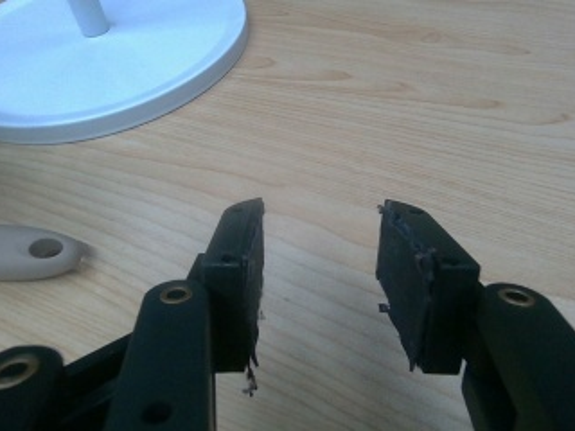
Distance from camera: which is greater, the point at 189,18 or the point at 81,322? -> point at 189,18
the depth at the point at 26,234? Use inches. -> 6.2
Please give distance of the point at 189,18 from the point at 450,412. Use inches. -> 10.9
Range to the point at 132,189? Use inches. -> 7.5
closer one? the point at 2,176 / the point at 417,397 -> point at 417,397
Find the depth of the point at 450,412. Use inches. -> 4.9
